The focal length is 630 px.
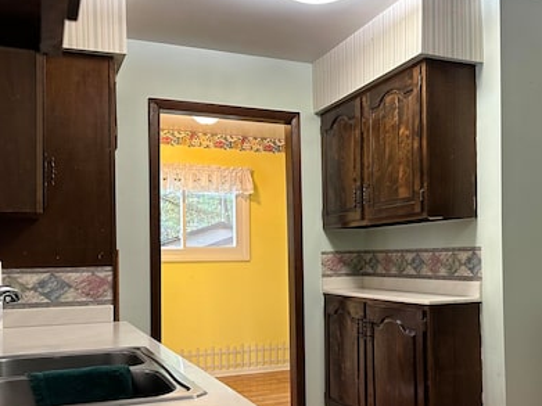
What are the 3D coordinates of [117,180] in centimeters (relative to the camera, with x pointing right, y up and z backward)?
(-81, 11, -343)

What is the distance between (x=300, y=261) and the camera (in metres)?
3.76

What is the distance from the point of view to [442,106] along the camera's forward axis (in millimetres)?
2853

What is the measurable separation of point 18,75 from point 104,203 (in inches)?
26.5

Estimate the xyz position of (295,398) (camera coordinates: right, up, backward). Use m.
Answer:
(0.15, -1.18, -3.71)

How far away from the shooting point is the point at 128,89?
3.51 meters

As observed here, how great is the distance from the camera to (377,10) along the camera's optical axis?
10.1ft

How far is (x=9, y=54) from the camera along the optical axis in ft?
7.74

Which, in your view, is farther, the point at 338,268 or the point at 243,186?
the point at 243,186

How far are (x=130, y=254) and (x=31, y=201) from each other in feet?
3.62

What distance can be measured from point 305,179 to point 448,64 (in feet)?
4.02

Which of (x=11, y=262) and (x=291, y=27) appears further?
(x=291, y=27)

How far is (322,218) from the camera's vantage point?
3832 millimetres

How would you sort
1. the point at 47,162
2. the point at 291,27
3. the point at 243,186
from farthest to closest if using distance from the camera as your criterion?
1. the point at 243,186
2. the point at 291,27
3. the point at 47,162

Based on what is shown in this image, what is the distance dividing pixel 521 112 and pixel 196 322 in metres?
3.73

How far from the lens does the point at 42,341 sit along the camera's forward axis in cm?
214

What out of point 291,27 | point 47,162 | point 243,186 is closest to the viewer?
point 47,162

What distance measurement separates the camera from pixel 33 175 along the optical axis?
234 cm

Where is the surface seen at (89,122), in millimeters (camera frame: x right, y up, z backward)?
(-765, 336, -2782)

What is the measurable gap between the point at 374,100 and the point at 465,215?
0.80 meters

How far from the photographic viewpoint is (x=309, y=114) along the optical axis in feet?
12.7

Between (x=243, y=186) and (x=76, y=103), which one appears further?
(x=243, y=186)

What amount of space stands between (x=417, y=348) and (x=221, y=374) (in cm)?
326
